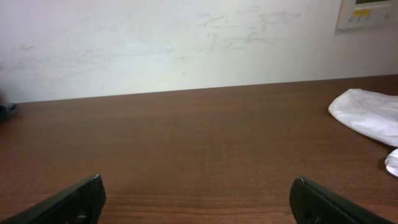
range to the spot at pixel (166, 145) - 40 cm
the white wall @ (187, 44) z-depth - 57 cm
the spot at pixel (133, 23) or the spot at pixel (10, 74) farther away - the spot at pixel (10, 74)
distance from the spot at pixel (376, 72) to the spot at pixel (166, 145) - 64 cm
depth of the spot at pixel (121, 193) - 31 cm
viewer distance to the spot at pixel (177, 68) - 60 cm
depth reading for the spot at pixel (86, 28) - 56 cm
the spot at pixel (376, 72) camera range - 59 cm
